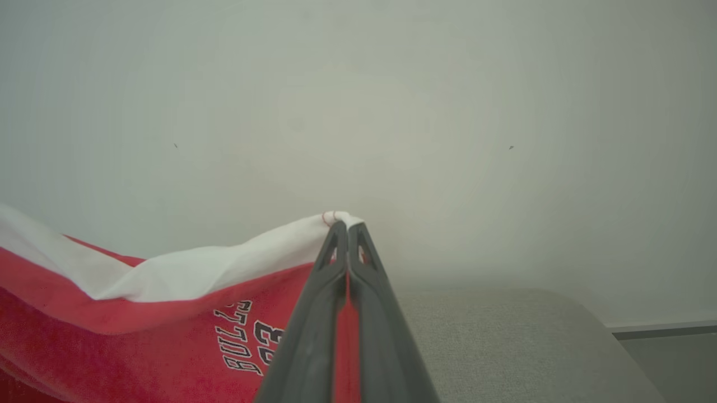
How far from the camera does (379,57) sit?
40.3cm

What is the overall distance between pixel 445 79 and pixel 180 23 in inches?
16.13

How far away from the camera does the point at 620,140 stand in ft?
1.417

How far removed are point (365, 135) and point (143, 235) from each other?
53.4 centimetres

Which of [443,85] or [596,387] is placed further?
[443,85]

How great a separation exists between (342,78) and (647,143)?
1.660 feet

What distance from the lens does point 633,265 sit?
54.3 centimetres

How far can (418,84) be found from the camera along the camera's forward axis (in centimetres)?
41.7

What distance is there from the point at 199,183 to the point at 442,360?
0.519m

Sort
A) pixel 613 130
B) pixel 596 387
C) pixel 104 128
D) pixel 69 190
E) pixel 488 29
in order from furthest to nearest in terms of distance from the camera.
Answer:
pixel 69 190 → pixel 104 128 → pixel 613 130 → pixel 488 29 → pixel 596 387

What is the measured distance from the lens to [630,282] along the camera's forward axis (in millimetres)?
564

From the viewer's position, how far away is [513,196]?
0.494 metres

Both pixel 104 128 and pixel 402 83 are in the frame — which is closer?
pixel 402 83

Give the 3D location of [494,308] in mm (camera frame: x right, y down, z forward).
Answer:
(217, 138, 439)

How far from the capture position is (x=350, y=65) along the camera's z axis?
1.352 feet

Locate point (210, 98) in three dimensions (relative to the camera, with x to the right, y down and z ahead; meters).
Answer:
(-0.249, -0.205, 0.450)

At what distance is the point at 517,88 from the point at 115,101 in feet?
2.200

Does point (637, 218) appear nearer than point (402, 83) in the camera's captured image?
No

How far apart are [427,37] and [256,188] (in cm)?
37.9

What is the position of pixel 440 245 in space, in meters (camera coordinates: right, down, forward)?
(0.163, 0.048, 0.557)

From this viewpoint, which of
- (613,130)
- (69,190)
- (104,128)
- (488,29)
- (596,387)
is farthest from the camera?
(69,190)

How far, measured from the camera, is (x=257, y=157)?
49.1 centimetres

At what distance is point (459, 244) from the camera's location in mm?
551
